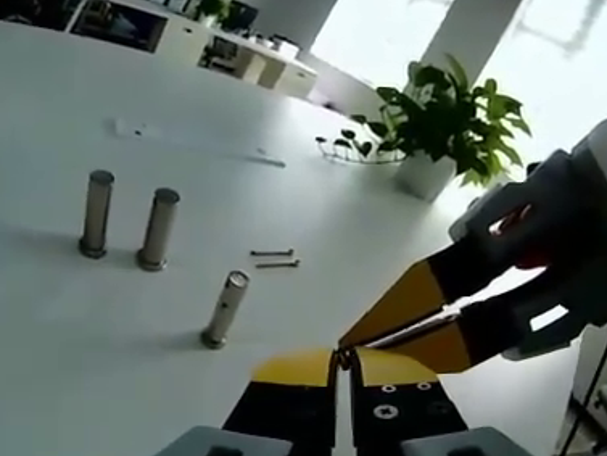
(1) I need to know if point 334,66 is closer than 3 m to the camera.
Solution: no
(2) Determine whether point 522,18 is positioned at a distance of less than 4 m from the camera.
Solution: yes
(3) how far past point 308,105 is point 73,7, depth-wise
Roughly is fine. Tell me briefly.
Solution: Looks like 1.5 m.
